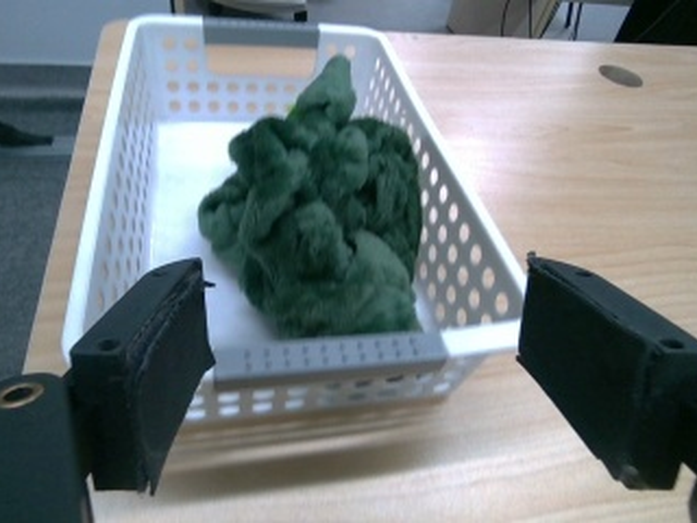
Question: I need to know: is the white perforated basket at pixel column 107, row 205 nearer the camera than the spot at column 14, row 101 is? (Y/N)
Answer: Y

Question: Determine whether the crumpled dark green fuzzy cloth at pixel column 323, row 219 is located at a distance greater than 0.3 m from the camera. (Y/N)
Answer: N

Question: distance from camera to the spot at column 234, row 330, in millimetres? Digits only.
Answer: 241

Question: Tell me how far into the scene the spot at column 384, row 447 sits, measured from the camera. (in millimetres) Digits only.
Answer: 220

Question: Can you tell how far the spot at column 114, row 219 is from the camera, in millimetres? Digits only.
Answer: 201

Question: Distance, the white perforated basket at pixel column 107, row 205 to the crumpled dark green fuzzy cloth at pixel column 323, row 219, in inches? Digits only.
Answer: 3.6

